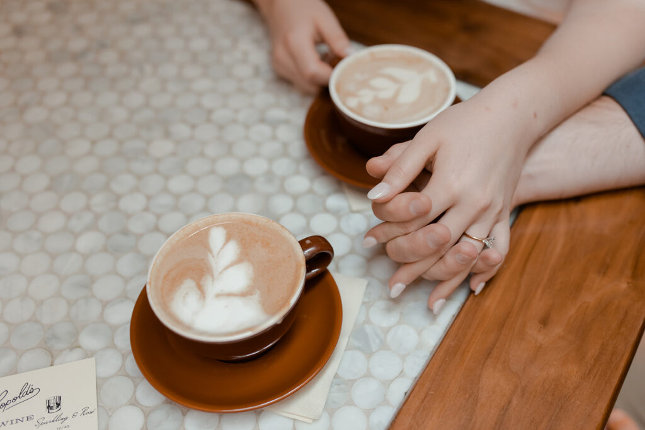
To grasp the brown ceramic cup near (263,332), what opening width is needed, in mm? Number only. 102
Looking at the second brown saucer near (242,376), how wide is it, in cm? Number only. 14.4
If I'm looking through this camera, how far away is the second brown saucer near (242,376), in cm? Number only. 56.4
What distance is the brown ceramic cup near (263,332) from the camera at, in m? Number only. 0.529
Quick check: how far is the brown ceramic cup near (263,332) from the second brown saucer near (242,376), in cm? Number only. 5.4
